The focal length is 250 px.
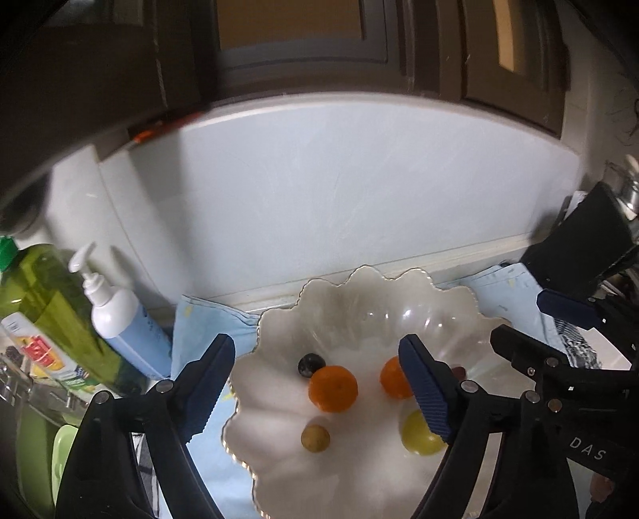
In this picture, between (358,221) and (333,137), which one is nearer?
(333,137)

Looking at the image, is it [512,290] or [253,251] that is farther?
[512,290]

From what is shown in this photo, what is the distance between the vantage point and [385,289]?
0.276 meters

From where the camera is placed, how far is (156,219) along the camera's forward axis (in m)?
0.192

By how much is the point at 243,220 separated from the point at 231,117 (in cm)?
9.6

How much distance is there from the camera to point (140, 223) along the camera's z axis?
0.189 m

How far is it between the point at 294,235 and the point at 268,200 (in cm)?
4.8

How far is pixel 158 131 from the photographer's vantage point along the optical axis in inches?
6.02

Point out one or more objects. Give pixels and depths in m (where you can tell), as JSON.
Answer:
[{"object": "small dark plum", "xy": [310, 364], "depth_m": 0.237}, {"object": "yellow-green fruit", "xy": [417, 435], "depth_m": 0.160}, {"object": "white pump bottle", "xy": [120, 319], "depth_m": 0.177}, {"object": "black knife block", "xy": [583, 248]}, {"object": "green dish-soap bottle", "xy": [44, 315]}, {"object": "small olive-brown fruit", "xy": [314, 438], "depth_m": 0.181}]

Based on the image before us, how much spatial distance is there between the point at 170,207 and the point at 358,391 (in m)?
0.247

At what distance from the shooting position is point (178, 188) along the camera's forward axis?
7.09 inches

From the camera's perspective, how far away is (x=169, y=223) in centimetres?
19.9

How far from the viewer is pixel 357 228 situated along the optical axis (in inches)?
10.05

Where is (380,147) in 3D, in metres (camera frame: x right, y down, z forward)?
(0.059, -0.113, 0.199)

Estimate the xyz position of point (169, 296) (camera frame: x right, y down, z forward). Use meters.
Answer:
(-0.177, 0.030, 0.256)

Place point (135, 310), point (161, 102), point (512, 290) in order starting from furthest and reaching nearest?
point (512, 290)
point (135, 310)
point (161, 102)

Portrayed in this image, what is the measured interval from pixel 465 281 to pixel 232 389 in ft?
1.128

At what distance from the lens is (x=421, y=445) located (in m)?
0.157
